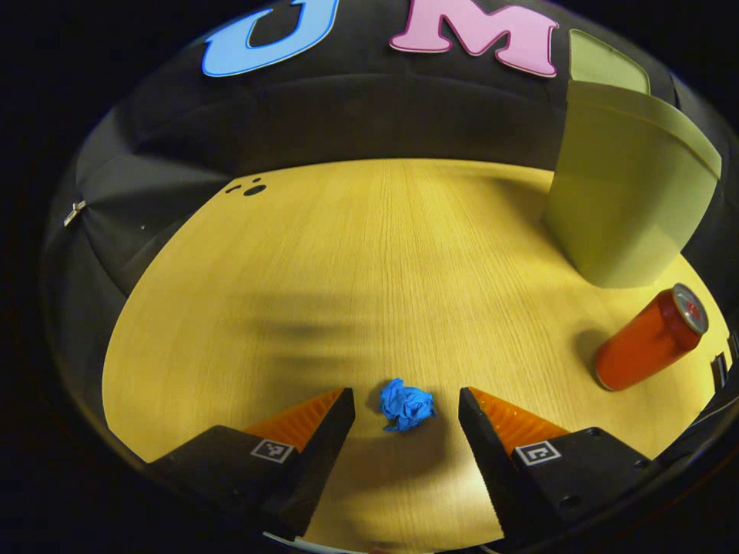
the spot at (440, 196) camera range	38 cm
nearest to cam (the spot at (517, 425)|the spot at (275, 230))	the spot at (517, 425)
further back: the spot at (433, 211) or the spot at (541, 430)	the spot at (433, 211)
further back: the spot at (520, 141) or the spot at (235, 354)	the spot at (520, 141)
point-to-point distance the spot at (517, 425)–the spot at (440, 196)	39 cm
